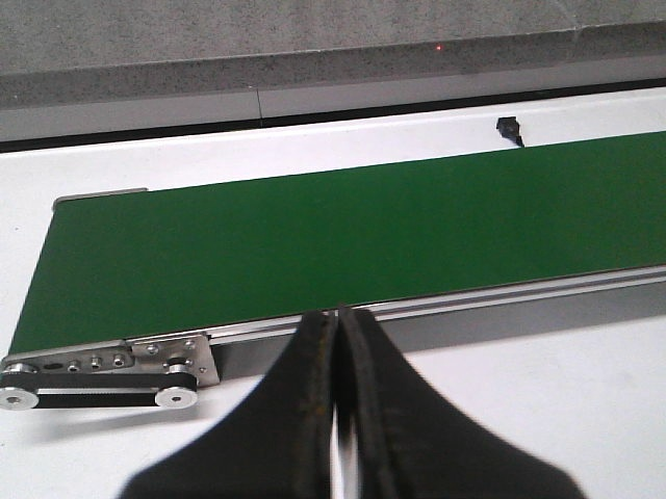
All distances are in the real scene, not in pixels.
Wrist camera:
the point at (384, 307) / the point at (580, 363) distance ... 16.7cm
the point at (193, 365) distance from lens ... 36.3cm
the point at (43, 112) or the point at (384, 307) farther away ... the point at (43, 112)
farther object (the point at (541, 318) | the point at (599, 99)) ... the point at (599, 99)
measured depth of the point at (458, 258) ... 38.1cm
